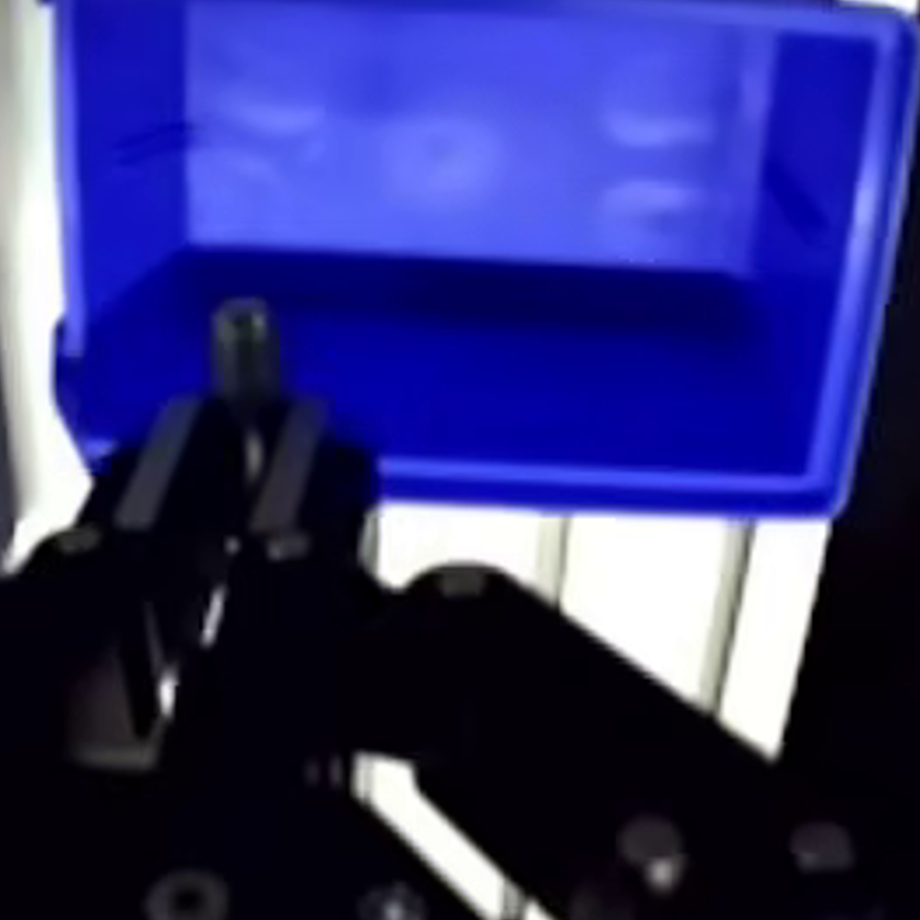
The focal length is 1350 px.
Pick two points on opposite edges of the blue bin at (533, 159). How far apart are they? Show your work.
True span ≈ 17.1 cm
Edges: (63, 205), (895, 244)
Apparent span = √((895 - 63)² + (244 - 205)²) = 833 px
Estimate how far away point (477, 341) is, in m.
0.305
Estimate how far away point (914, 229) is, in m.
1.317
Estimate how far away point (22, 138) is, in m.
0.305
